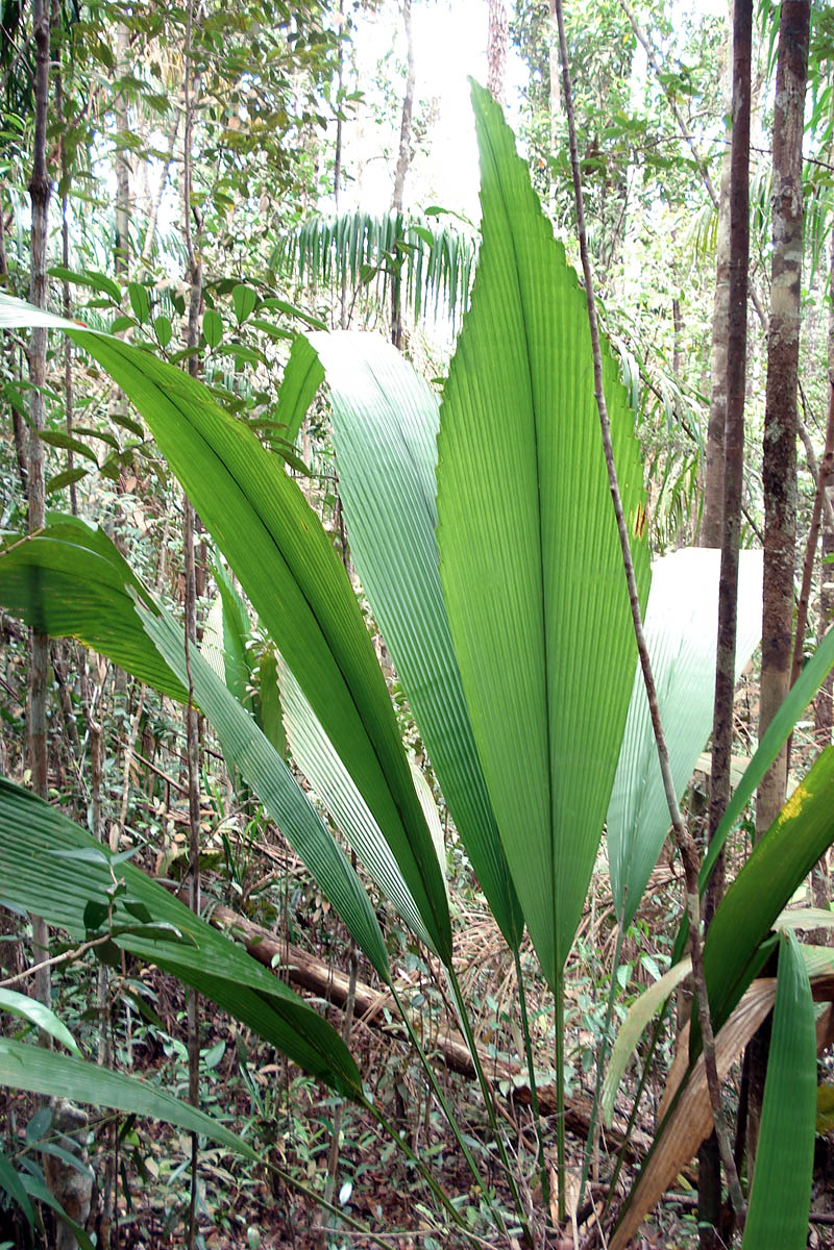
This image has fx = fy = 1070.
**need width of the pleated green leaf at pixel 538,549
Roughly is fine.**
1 ft

**How distant is the pleated green leaf at pixel 538,549 from the fallen log at pixel 375,1018? Roughly is fine.**
6 ft

**Compute the real length of the pleated green leaf at pixel 538,549. Roughly is fine.**
5 ft

**How far off is the fallen log from whoever took this picture? Roughly is fine.**
10 ft

